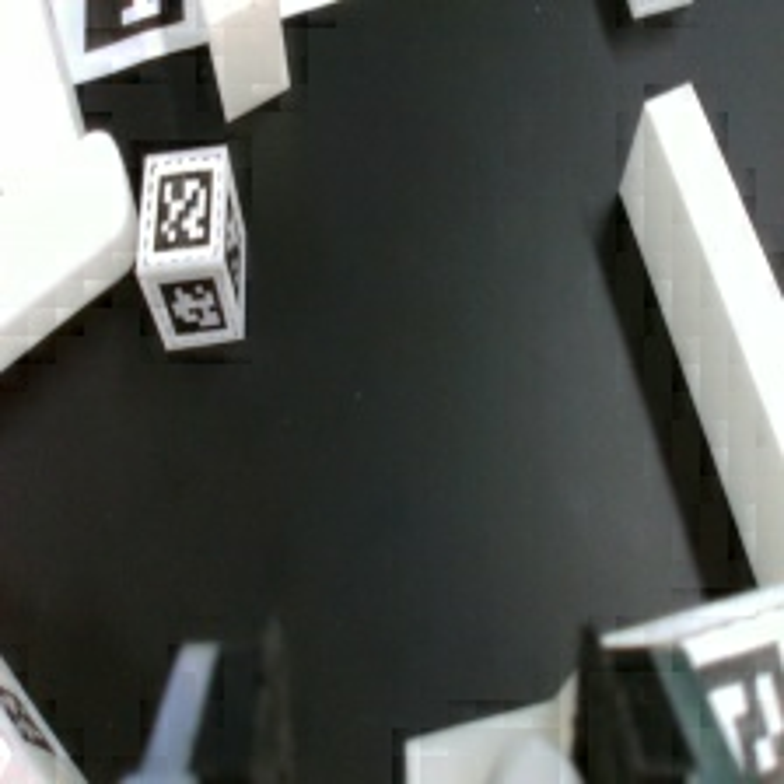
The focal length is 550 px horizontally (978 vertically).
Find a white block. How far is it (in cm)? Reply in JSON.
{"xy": [190, 232], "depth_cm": 20.0}
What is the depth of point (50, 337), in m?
0.22
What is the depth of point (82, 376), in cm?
21.7
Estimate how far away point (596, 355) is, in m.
0.22
